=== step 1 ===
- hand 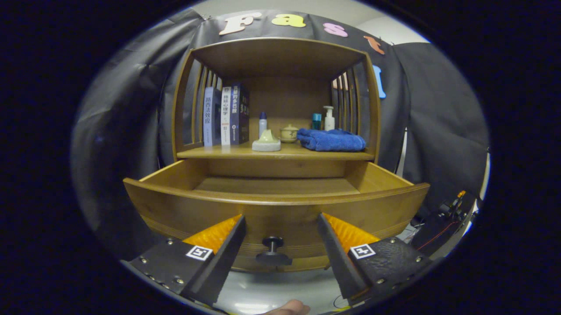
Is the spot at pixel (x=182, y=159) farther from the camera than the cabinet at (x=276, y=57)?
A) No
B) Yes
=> A
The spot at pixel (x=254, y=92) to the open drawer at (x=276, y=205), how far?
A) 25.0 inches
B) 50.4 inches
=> A
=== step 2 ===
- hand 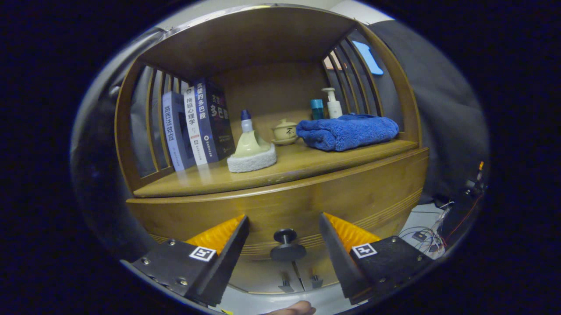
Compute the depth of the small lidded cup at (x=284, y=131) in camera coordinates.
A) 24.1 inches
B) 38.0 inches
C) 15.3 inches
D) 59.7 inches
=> C
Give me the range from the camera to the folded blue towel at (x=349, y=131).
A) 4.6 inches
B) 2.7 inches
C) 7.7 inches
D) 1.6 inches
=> C
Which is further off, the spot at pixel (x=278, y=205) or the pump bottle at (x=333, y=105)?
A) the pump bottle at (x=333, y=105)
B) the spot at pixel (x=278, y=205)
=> A
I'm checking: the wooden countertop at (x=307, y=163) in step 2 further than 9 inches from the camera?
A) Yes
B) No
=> B
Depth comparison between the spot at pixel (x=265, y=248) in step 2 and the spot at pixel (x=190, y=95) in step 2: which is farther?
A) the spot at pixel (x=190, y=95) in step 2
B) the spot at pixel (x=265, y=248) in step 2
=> A
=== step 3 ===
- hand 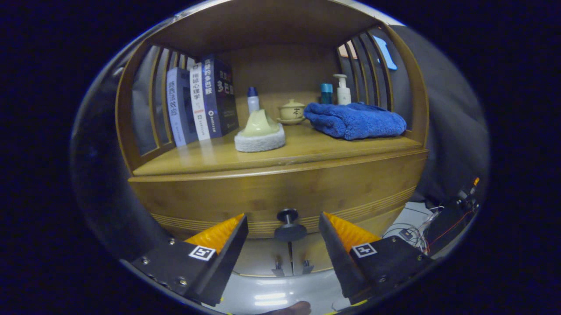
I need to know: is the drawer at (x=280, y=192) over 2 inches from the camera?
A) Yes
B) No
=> A
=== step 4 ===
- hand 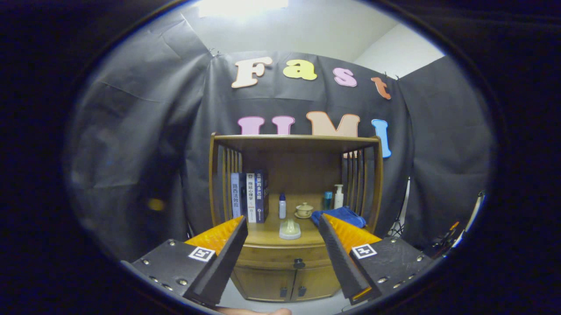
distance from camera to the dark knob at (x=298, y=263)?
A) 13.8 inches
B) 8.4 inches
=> A
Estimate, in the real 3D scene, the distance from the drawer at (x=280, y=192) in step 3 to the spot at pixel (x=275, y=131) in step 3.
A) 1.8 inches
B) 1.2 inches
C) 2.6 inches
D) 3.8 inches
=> D
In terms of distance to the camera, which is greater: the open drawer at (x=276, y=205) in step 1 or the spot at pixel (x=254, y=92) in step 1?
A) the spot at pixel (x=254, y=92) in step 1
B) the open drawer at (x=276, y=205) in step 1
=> A
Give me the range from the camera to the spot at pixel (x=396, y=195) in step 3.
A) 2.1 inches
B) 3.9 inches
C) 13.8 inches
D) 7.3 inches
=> D
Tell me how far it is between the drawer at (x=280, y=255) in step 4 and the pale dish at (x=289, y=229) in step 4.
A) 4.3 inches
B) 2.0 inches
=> A
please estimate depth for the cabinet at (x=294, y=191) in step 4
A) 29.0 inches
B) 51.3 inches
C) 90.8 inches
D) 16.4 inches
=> A
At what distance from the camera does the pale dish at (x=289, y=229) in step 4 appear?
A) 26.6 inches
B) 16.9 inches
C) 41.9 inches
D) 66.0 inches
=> B
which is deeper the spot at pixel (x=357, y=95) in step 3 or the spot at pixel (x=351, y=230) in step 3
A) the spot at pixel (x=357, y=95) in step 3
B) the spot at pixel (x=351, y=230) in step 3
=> A
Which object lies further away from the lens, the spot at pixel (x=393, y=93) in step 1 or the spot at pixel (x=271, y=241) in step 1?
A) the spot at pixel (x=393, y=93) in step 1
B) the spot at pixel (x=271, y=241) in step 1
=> A
